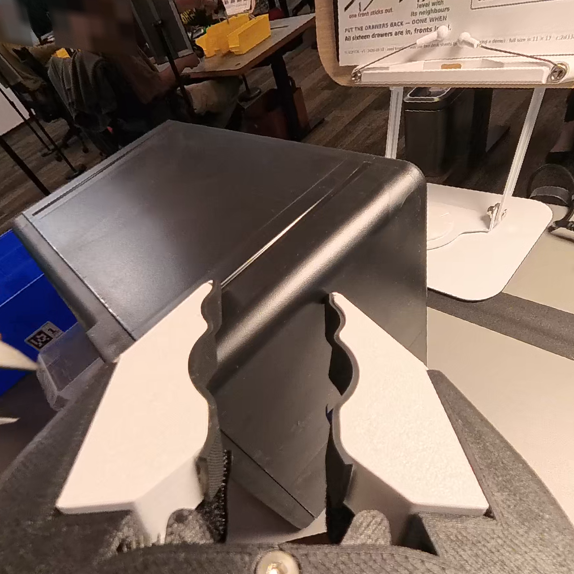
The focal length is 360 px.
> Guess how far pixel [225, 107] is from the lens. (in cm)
That's 246.2cm.
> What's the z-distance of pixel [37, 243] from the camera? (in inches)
9.4in, roughly.
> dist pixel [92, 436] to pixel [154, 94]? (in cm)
About 231.9cm.
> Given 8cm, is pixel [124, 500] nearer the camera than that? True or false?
true
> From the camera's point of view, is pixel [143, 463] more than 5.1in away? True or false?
false
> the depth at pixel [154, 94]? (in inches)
The depth is 80.0in.
